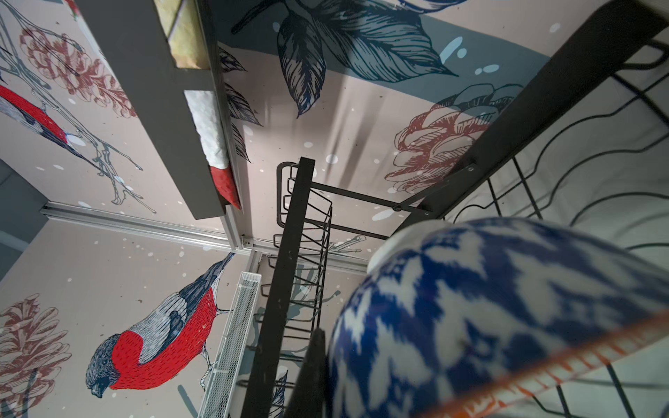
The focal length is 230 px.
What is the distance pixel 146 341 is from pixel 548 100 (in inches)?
33.98

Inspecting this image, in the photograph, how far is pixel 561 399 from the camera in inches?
6.90

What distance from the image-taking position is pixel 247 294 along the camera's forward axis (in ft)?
2.03

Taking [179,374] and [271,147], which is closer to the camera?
[271,147]

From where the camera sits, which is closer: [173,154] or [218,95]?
[218,95]

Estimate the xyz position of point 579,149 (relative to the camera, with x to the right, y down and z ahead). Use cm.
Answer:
(20.4, -4.3, 19.4)

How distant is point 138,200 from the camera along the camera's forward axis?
61.9cm

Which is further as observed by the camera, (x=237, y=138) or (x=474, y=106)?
(x=237, y=138)

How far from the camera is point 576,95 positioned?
0.20 m

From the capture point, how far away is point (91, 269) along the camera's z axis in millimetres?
632

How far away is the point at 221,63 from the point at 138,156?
317 millimetres

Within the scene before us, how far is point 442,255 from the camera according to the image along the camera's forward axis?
60mm

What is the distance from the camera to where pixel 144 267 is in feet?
2.17

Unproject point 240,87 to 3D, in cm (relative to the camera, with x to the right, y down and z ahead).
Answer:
(-13.8, -16.4, 34.7)

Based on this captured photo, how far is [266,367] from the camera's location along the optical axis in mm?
165

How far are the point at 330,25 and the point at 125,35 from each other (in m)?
0.21

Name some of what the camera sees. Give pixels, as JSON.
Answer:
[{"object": "blue-and-white patterned bowl", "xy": [489, 319]}]

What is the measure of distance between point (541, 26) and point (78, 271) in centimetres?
103.1
